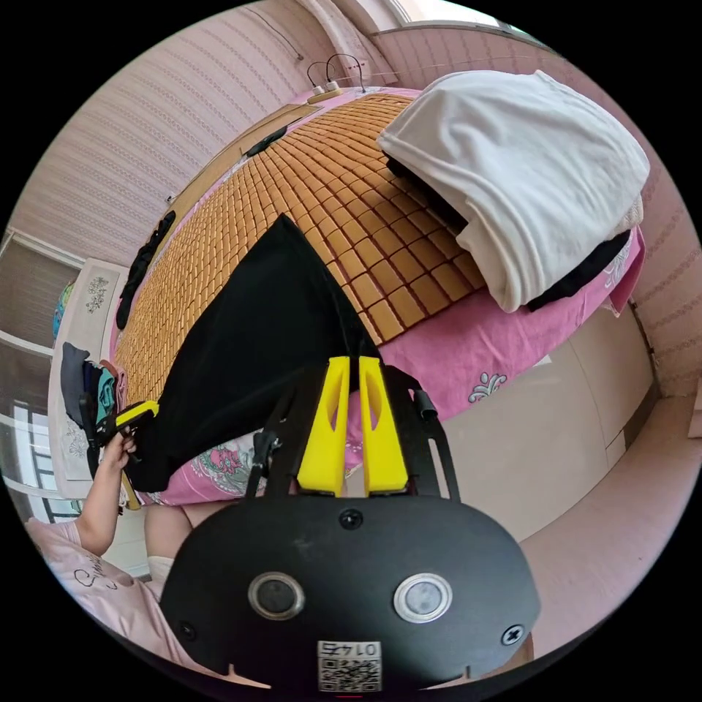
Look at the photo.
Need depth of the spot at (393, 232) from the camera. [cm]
Looks like 19.0 centimeters.

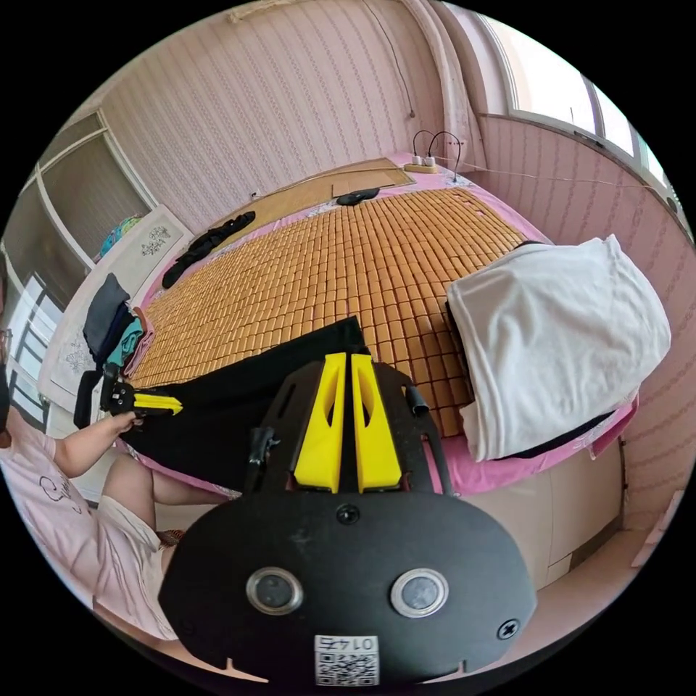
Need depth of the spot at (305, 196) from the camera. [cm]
Looks like 87.3 centimeters.

